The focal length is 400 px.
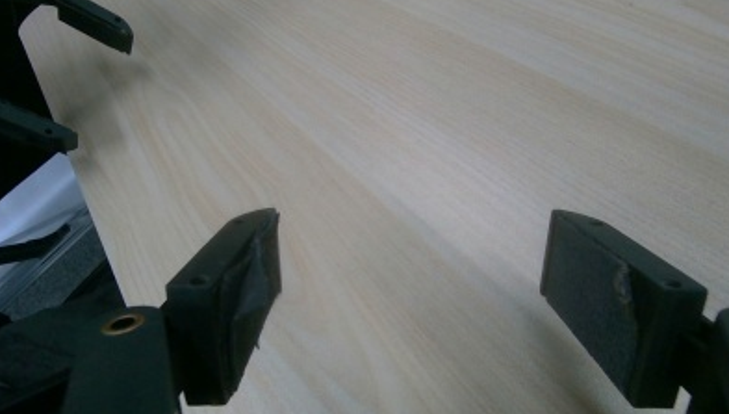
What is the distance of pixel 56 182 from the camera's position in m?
1.06

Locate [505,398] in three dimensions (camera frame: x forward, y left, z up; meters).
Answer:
(0.115, -0.041, -0.055)

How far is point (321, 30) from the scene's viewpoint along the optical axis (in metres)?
0.22

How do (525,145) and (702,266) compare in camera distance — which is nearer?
(702,266)

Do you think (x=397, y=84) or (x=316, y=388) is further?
(x=397, y=84)

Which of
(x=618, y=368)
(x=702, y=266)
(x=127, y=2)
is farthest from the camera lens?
(x=127, y=2)

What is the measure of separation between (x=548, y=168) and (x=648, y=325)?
0.270 feet

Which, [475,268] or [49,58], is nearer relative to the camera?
[475,268]

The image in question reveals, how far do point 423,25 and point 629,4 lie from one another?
85 mm

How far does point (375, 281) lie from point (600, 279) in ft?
0.26

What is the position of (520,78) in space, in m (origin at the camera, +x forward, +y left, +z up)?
(0.159, -0.062, 0.051)

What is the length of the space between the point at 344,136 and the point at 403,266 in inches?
2.66

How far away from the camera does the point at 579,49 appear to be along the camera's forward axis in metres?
0.15

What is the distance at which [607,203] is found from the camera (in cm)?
12.8

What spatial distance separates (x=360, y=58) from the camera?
0.20m

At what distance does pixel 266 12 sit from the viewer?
24.6cm

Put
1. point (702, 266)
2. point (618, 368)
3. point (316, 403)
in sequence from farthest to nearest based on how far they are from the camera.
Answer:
point (316, 403)
point (702, 266)
point (618, 368)

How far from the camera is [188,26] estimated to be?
27.3cm

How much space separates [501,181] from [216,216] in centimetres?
12.6

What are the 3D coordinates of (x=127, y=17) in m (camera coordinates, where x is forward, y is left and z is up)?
(0.312, 0.182, 0.146)

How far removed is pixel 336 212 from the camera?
164mm

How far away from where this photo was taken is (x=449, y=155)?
0.16m

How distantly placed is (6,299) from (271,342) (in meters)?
1.24
